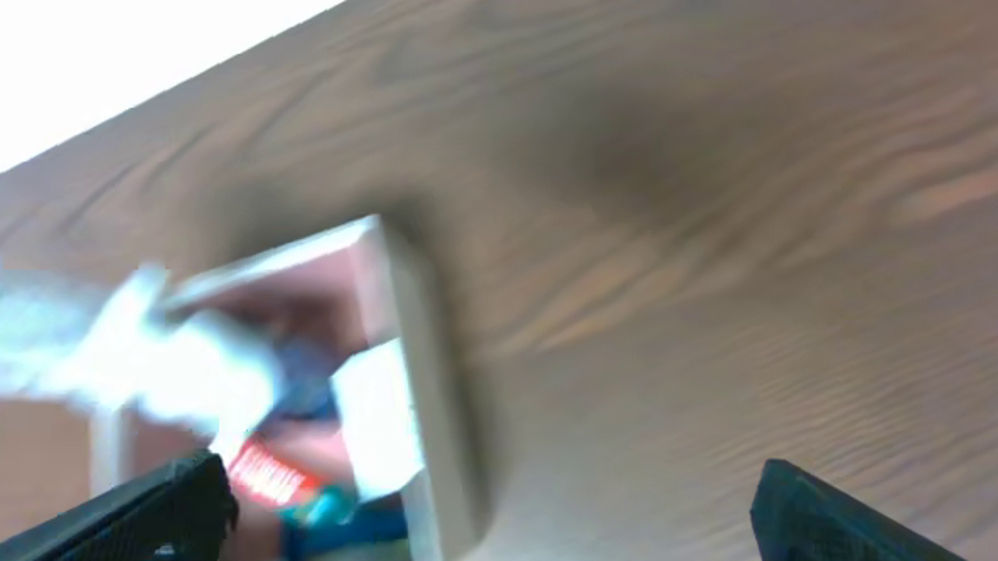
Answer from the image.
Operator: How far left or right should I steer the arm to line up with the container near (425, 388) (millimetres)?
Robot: I'd say 35 millimetres left.
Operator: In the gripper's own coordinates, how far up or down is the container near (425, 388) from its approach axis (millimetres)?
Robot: Move 105 millimetres down.
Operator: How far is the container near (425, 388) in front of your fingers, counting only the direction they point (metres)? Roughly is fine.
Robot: Approx. 0.19 metres.
